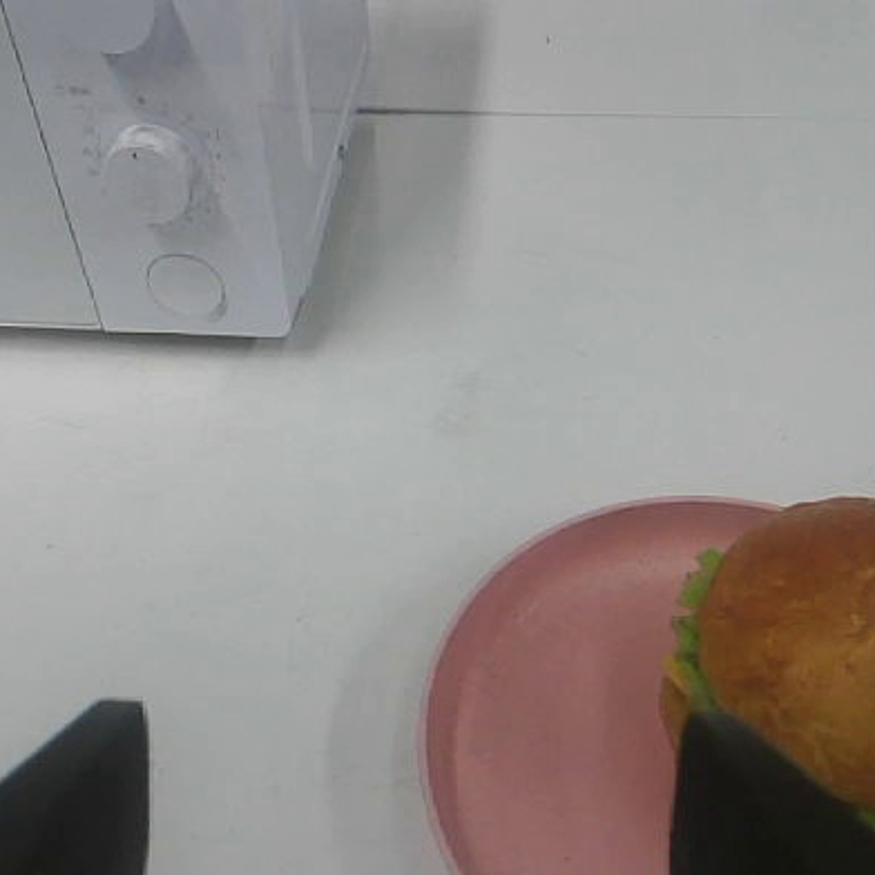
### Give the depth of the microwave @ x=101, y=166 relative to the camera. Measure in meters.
about 0.473 meters

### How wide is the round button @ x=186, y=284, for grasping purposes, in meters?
about 0.034 meters

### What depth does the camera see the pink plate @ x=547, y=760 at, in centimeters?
about 38.9 centimeters

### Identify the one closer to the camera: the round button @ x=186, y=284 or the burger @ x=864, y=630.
the burger

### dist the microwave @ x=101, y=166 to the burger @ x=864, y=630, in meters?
about 0.353 meters

